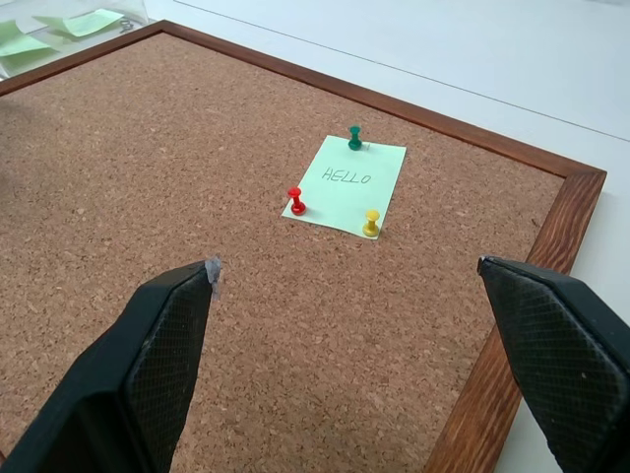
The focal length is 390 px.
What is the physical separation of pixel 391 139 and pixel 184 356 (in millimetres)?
205

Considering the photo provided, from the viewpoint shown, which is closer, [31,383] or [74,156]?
[31,383]

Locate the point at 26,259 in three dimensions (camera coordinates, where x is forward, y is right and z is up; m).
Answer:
(0.182, -0.134, -0.011)

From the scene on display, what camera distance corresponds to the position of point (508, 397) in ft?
0.454

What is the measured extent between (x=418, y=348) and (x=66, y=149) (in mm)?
236

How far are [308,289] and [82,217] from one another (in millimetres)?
126

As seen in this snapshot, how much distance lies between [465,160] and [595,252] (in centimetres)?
8.4

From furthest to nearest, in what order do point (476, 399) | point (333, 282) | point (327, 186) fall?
point (327, 186), point (333, 282), point (476, 399)

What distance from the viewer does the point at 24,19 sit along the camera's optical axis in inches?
15.91

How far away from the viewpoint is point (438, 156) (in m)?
0.235

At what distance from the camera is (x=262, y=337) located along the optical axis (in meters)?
0.155

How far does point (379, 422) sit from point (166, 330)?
0.095 meters

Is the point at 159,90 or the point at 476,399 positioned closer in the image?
the point at 476,399

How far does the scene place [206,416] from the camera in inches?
5.32

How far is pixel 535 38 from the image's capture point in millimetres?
383

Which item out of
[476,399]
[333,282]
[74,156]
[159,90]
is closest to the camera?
[476,399]

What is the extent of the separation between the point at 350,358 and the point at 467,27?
0.395 m

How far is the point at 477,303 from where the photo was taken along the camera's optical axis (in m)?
0.166

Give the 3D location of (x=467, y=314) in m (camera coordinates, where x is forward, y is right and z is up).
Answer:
(0.162, 0.067, -0.033)

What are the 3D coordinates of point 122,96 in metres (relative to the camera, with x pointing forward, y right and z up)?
(0.283, -0.137, 0.103)

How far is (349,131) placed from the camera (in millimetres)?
252

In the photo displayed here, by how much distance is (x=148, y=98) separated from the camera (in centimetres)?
28.2

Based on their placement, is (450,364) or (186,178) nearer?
(450,364)
